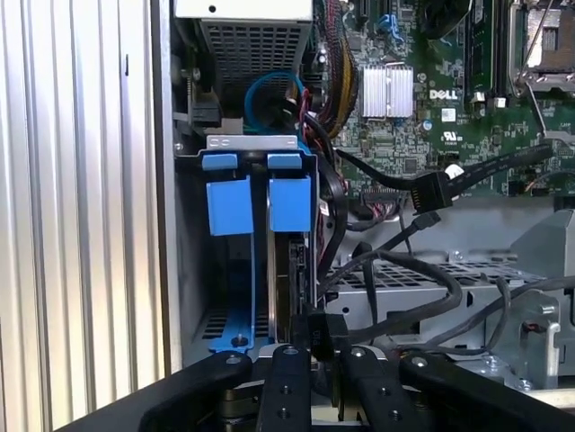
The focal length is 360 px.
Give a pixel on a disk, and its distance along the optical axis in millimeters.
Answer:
(290, 207), 176 millimeters

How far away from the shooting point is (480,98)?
0.980ft

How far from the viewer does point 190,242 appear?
0.662ft

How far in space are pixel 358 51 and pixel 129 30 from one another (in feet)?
0.66

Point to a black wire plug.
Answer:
(326, 330)

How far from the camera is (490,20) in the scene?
285mm

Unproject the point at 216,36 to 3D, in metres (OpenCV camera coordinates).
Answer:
(-0.035, -0.090, 0.174)

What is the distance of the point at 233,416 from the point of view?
10.2 centimetres

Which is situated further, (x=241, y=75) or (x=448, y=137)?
(x=448, y=137)

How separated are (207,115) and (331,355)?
132 mm

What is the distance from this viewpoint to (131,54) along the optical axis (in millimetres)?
312

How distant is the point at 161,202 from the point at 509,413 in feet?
0.47

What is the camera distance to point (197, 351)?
0.20m

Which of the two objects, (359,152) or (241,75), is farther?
(359,152)

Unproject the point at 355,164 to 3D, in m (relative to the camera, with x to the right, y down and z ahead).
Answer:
(0.059, -0.048, 0.310)

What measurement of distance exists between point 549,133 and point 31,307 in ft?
1.56

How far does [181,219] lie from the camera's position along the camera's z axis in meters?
0.17

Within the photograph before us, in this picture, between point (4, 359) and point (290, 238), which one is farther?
point (4, 359)

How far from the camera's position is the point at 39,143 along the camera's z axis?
30.8cm
